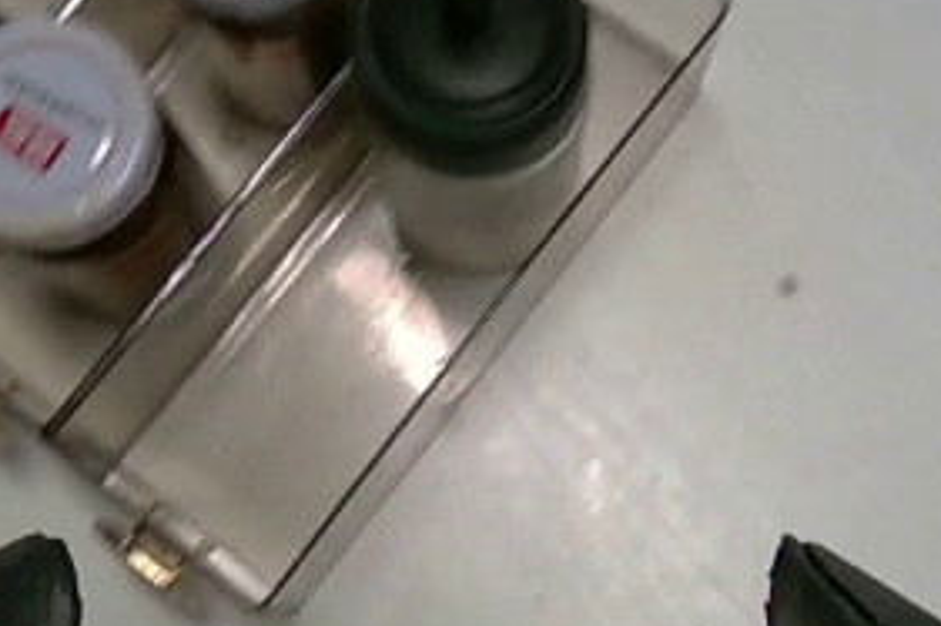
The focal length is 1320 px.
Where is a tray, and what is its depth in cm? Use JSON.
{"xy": [242, 423], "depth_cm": 42.7}
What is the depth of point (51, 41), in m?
0.347
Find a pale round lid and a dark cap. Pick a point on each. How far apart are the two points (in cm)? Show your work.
Pale round lid: pixel (41, 118), depth ≈ 34.3 cm
Dark cap: pixel (470, 18), depth ≈ 31.8 cm
Gap in the image plane ≈ 11.4 cm
Depth gap = 34.3 − 31.8 = 2.5 cm
Distance = √(gap in the image plane² + depth gap²) = √(11.4² + 2.5²) = 11.7 cm
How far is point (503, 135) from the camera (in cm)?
32.8
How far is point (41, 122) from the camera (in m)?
0.343
